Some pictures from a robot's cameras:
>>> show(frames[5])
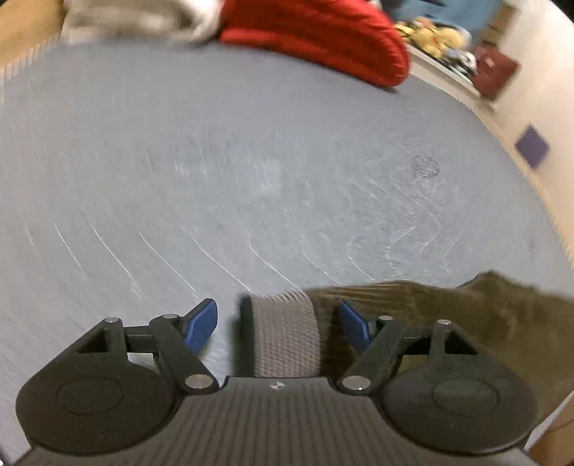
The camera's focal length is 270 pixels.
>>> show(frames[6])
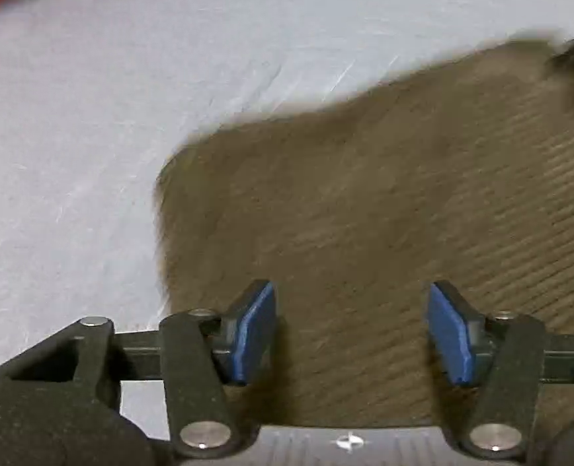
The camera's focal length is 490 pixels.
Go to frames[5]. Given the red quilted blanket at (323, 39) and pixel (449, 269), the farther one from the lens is the red quilted blanket at (323, 39).
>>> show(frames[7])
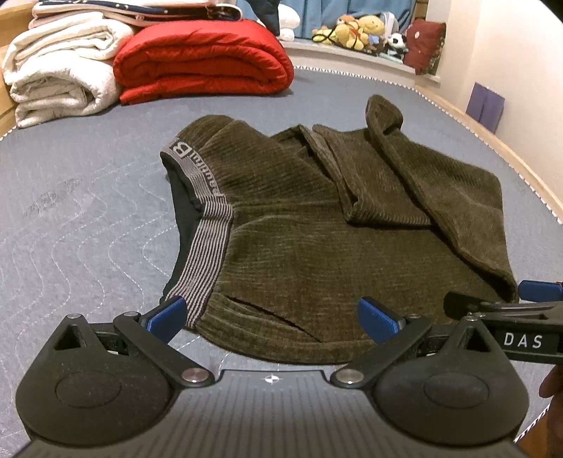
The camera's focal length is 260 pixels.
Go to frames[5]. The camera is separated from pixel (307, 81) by 58.7 centimeters.
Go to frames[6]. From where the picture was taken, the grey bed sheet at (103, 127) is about 34.8 centimeters away.
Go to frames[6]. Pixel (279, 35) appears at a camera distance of 40.2 centimeters.
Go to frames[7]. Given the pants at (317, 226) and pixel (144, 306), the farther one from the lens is the pants at (317, 226).
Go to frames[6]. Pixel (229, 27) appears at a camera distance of 41.8 centimeters.
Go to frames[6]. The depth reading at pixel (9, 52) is 44.6 centimeters.
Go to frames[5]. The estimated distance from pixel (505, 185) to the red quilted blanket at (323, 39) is 75.1 centimeters.
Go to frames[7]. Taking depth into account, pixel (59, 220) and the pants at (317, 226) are 41.2 centimeters apart.
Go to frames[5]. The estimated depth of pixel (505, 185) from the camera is 65.7 centimeters.
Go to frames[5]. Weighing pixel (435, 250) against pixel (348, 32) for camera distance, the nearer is pixel (435, 250).
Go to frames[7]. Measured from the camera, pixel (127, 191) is 39.1 centimeters away.
